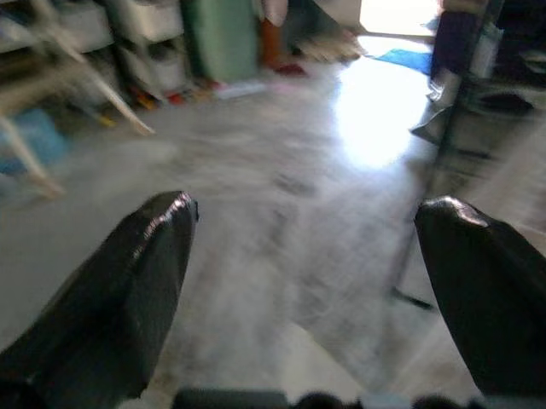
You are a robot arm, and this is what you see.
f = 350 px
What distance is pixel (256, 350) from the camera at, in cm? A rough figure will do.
It's roughly 84 cm from the lens.
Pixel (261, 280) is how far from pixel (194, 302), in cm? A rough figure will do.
Roughly 19 cm.
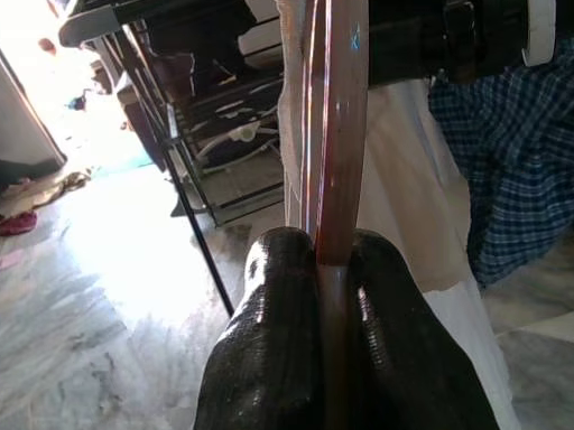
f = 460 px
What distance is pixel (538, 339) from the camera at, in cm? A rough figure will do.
It's roughly 99 cm from the lens.
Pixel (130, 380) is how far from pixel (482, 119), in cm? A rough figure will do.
Roughly 104 cm.
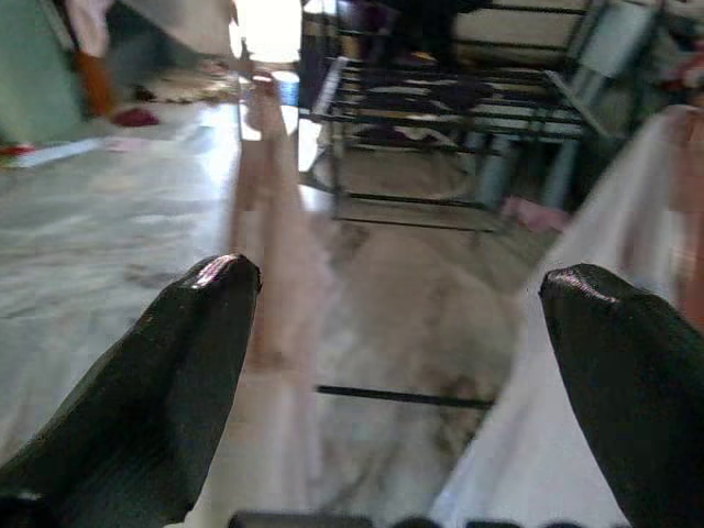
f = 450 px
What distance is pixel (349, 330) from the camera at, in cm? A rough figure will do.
It's roughly 106 cm from the lens.
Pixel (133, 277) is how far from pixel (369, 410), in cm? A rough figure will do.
Roughly 70 cm.
